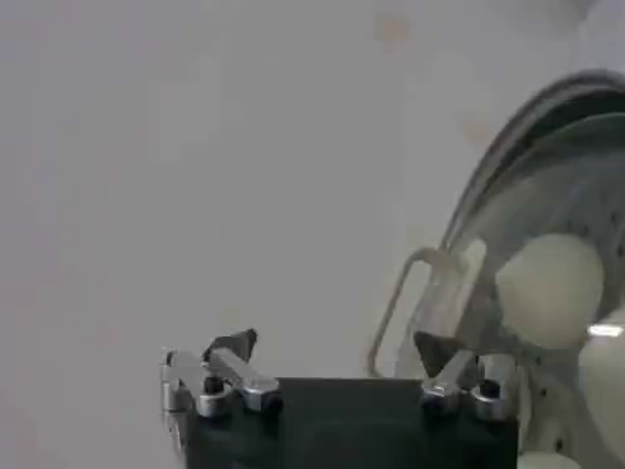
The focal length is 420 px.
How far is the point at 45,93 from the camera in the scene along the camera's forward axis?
676mm

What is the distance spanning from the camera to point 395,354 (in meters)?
0.579

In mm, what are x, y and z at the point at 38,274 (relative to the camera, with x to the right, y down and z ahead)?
(-389, 57, 603)

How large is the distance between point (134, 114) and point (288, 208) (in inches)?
11.49

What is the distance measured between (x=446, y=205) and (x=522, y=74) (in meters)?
0.287

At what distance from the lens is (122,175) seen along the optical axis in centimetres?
64.6

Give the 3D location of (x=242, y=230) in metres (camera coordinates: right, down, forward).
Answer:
(-0.103, -0.006, 0.625)

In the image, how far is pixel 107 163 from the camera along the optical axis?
650mm

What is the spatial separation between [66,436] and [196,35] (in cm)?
63.3

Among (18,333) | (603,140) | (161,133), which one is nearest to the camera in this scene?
(603,140)

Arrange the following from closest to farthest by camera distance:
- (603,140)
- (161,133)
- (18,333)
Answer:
(603,140), (18,333), (161,133)

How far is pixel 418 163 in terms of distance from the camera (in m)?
0.661

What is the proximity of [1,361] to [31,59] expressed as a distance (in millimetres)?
470

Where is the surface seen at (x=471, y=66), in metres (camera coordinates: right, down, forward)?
(0.273, -0.287, 0.714)

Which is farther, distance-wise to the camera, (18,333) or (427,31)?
(427,31)

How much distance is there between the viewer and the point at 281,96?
692 mm

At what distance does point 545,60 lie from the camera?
2.364ft

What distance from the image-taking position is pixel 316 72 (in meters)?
0.706

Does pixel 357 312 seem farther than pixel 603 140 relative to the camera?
Yes

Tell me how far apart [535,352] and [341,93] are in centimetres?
52.2

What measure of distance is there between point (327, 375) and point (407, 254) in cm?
20.7

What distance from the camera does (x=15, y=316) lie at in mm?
586

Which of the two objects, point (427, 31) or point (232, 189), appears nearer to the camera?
point (232, 189)
